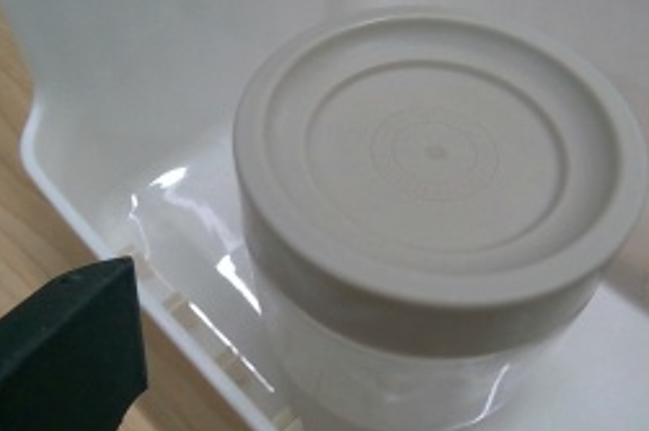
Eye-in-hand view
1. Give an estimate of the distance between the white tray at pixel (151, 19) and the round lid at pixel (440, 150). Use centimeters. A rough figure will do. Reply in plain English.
Around 12cm.
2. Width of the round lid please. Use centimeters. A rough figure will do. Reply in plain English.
Best guess: 8cm.
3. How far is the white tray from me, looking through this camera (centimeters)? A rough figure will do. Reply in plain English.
Estimated at 18cm.
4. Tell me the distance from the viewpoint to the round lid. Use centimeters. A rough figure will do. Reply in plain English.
11cm, roughly.
